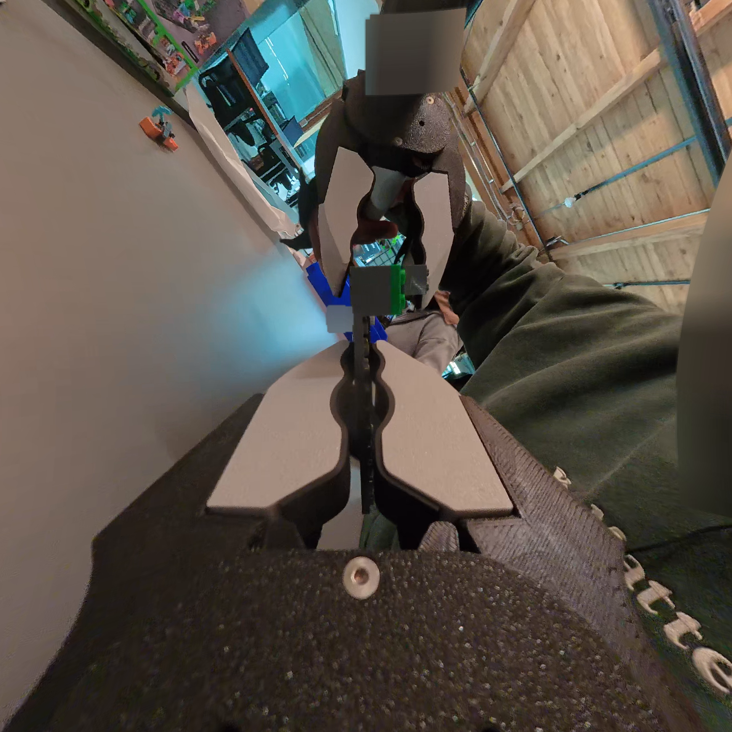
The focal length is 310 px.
closest to cam between the surface at [232, 148] and the surface at [339, 435]?
Answer: surface at [339, 435]
Now determine: the surface at [387, 290] or the surface at [632, 587], which is farther from the camera?
Answer: surface at [632, 587]
How much distance separates the camera from the surface at [591, 486]? Report lengths in meters.
Answer: 0.208
The surface at [232, 148] is how far from the surface at [190, 141]? Report lengths in meters.
Answer: 0.065
Say how far the surface at [574, 252] is from the surface at [339, 435]. Report lengths in meters.
Answer: 4.946
Taking the surface at [190, 141] as the closer one, how much farther is the surface at [574, 252]? Report lengths in meters.
Answer: 3.506
